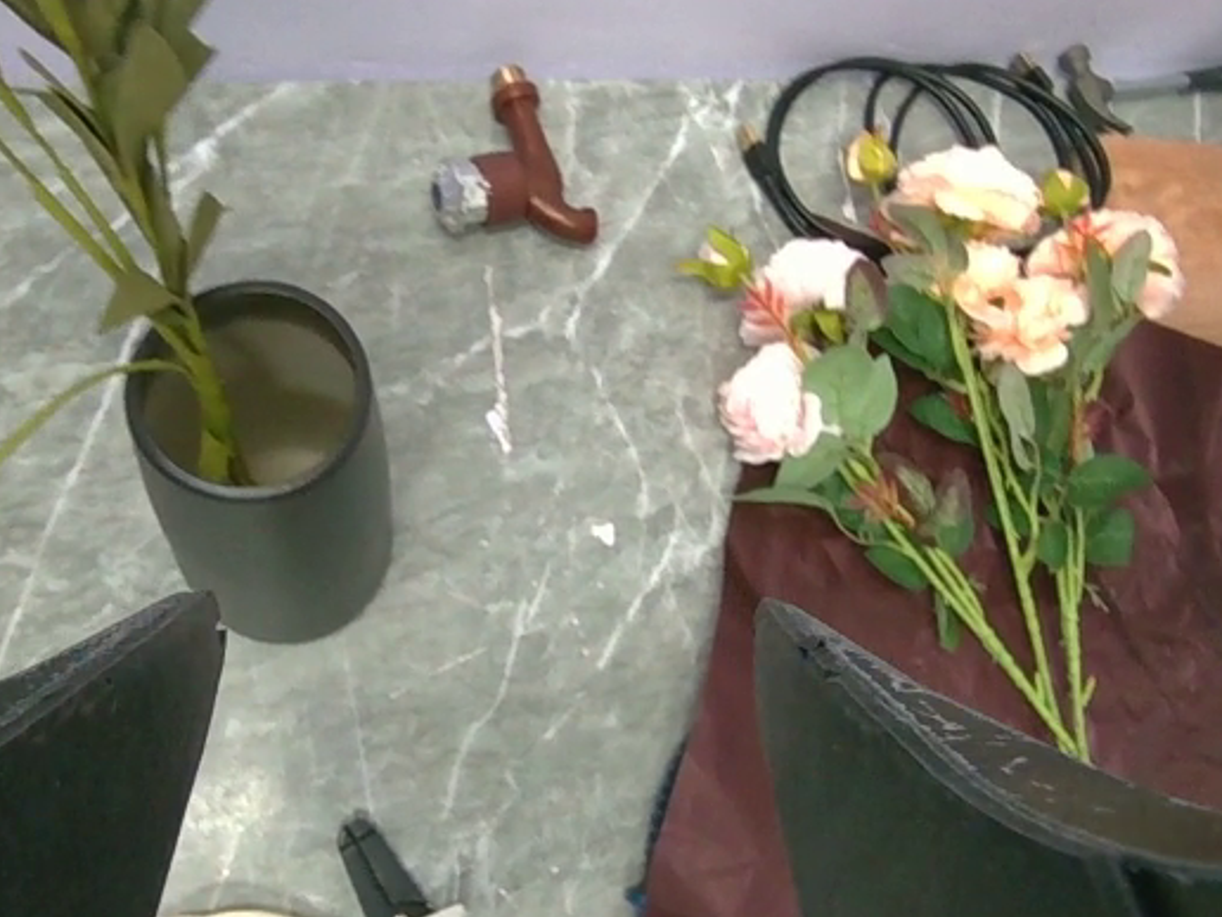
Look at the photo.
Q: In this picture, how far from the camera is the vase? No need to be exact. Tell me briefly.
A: Roughly 33 centimetres.
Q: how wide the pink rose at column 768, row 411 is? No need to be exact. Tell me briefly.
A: Around 4 centimetres, I'd say.
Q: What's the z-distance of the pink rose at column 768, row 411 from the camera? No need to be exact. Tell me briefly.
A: Somewhere near 51 centimetres.
